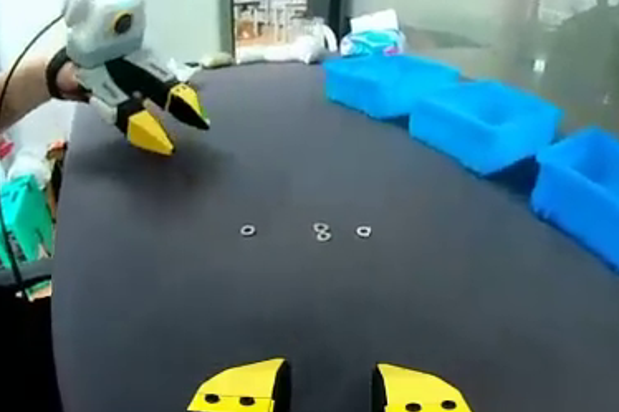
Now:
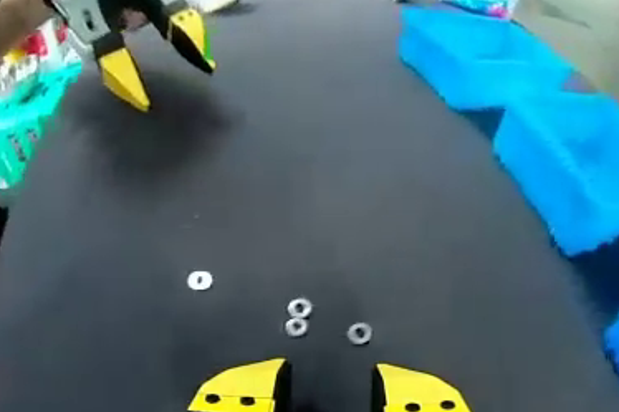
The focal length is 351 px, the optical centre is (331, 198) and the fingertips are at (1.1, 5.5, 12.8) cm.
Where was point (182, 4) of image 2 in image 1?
[175, 80]
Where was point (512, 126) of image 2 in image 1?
[424, 111]
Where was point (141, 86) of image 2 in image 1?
[165, 136]
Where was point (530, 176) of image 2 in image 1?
[447, 139]
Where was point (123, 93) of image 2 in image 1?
[150, 143]
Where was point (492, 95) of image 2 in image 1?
[405, 96]
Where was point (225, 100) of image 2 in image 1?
[215, 150]
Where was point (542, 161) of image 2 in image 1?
[452, 125]
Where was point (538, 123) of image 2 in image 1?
[444, 103]
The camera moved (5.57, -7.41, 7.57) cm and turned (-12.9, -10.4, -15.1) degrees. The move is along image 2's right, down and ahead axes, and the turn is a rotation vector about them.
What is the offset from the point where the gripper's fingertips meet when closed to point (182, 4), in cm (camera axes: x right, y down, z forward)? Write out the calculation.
Same point in image 1: (175, 80)
Lens distortion: too large to triangulate
Depth ≈ 21.3 cm
Right of the camera ≈ -11.0 cm
Down from the camera ≈ -14.4 cm
Offset = (right, down, depth) - fingertips = (-11.0, -14.4, 21.3) - (1.1, 5.5, 12.8) = (-12.1, -19.9, 8.5) cm
Would the fingertips close on that exact spot? no
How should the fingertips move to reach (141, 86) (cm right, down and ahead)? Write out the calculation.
Same point in image 1: (165, 136)
Lens distortion: too large to triangulate
Depth ≈ 18.9 cm
Right of the camera ≈ -12.0 cm
Down from the camera ≈ -7.0 cm
Offset = (right, down, depth) - fingertips = (-12.0, -7.0, 18.9) - (1.1, 5.5, 12.8) = (-13.1, -12.5, 6.1) cm
Would the fingertips close on that exact spot? no
